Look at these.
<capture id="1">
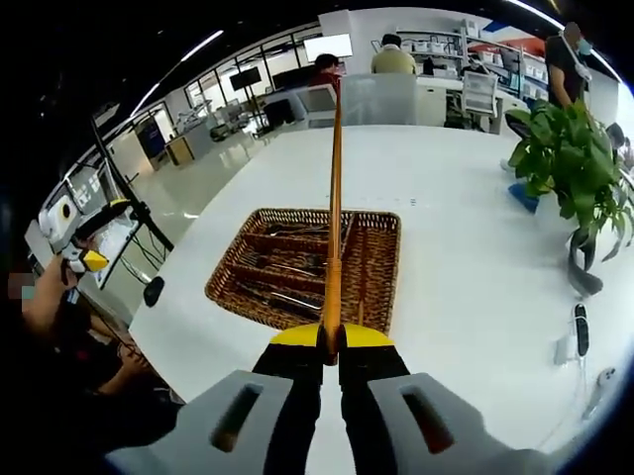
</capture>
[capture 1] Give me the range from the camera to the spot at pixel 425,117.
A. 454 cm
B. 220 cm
B
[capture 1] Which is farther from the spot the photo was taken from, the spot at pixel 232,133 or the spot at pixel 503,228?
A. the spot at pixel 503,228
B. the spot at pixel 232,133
B
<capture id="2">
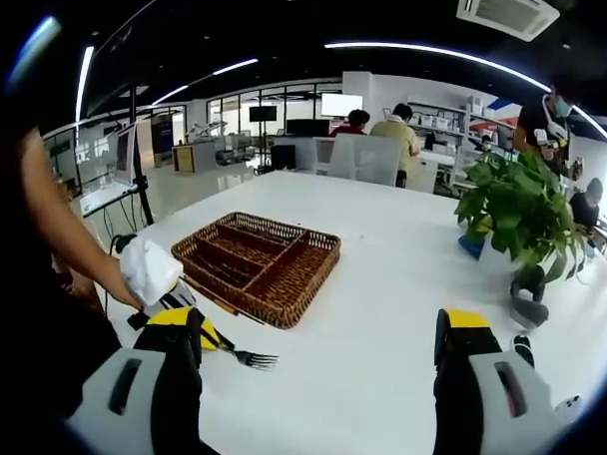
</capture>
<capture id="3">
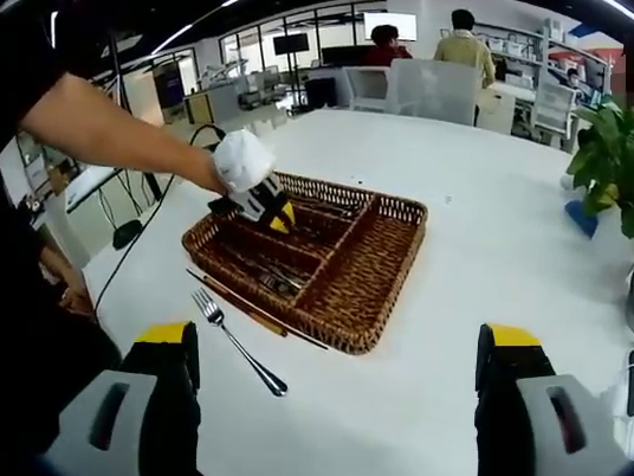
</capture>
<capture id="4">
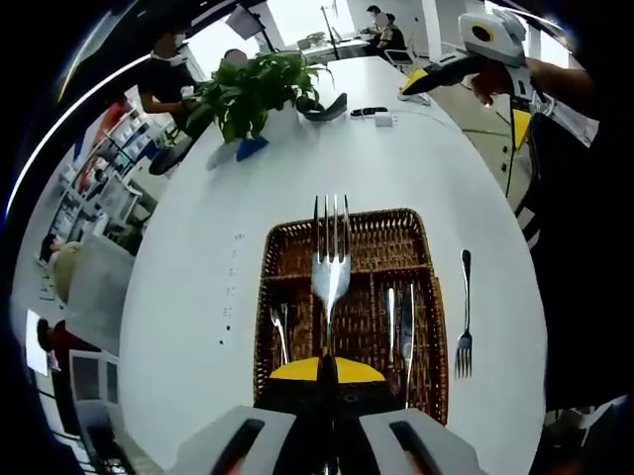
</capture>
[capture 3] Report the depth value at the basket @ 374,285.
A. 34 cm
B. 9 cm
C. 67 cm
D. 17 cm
A
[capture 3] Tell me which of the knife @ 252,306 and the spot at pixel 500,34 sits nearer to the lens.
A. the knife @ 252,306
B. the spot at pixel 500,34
A
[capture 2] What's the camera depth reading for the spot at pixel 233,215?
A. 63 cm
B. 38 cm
A
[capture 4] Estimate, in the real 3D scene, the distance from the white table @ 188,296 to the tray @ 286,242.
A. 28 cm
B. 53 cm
A
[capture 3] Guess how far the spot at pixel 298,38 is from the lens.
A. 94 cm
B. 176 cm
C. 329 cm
C
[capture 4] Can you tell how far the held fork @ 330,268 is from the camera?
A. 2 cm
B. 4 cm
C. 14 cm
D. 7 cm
C
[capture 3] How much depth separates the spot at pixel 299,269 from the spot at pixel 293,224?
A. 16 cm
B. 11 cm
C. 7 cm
C
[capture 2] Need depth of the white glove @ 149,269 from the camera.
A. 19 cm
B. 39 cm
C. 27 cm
A
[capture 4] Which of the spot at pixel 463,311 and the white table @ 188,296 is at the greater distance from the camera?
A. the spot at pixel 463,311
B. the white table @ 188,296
B
